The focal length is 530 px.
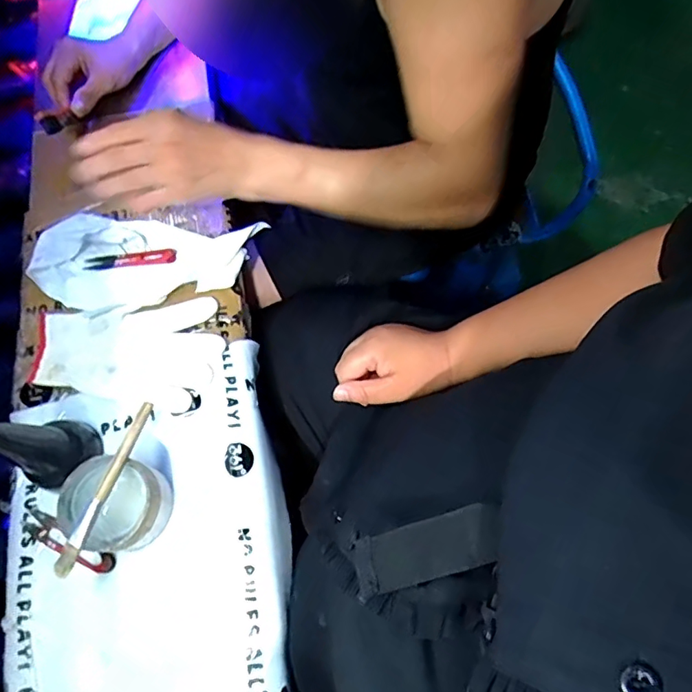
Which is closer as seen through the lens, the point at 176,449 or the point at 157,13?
the point at 176,449

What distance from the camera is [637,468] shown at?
0.684 ft

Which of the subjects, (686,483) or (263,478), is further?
(263,478)

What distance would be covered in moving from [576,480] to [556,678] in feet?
0.251

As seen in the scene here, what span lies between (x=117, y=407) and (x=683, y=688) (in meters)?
0.517

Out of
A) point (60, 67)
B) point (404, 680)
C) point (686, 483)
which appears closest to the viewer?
point (686, 483)

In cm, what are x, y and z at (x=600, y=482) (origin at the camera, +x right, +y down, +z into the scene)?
(10.5, 5.6, 21.7)

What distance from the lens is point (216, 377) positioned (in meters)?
0.559

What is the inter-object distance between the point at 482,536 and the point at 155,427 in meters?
0.379

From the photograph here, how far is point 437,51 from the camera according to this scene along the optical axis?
1.426 feet

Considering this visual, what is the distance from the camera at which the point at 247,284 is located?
715 millimetres

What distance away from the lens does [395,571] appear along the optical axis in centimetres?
29.5

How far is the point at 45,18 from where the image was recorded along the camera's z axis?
31.94 inches

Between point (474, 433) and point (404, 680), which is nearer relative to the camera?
point (404, 680)

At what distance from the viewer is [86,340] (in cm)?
57.2

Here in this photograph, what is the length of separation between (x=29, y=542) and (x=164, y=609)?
0.148 metres

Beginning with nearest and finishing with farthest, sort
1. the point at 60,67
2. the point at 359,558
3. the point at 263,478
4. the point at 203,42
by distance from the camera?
1. the point at 359,558
2. the point at 263,478
3. the point at 60,67
4. the point at 203,42

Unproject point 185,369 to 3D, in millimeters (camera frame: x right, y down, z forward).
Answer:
(-171, 25, 562)

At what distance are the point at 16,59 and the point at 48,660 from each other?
38.94 inches

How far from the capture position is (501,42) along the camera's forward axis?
428 mm

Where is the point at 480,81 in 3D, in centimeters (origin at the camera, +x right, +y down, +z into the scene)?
(11.3, -22.2, 44.2)

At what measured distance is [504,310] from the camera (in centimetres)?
46.9

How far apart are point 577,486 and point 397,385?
26.3 centimetres
